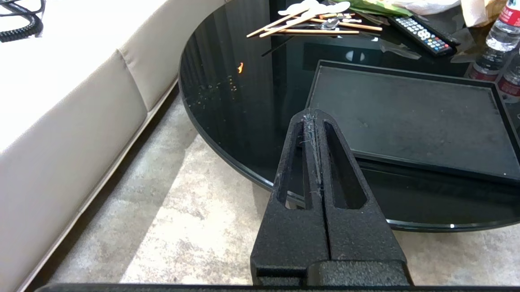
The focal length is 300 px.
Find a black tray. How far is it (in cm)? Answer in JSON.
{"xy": [423, 121], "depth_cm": 52.5}
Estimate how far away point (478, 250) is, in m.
0.800
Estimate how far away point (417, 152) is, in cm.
47.5
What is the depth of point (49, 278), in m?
0.773
